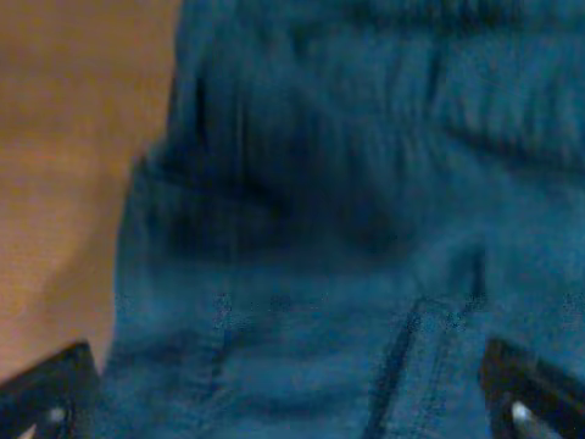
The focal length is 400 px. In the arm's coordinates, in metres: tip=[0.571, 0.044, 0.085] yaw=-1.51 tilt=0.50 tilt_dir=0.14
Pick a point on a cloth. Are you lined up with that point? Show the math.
Cloth: at (389, 220)
Going straight down, the gripper lands at: (297, 300)
Offset right in the image ~ 0.043 m
Offset up in the image ~ 0.038 m
Image right, in the arm's axes = (cos(yaw), sin(yaw)) = (cos(-1.51), sin(-1.51)) = (0.061, -0.998)
Image up, in the arm's axes = (-sin(yaw), cos(yaw)) = (0.998, 0.061)
Move = offset right * image right + offset up * image up = 0.043 * (0.061, -0.998) + 0.038 * (0.998, 0.061) = (0.041, -0.041) m
New position = tip + move = (0.571, 0.044) + (0.041, -0.041) = (0.612, 0.003) m
Distance to move = sqrt(0.041**2 + (-0.041)**2) = 0.058 m
Lined up (within 0.02 m)? 0.058 >= 0.02, so no
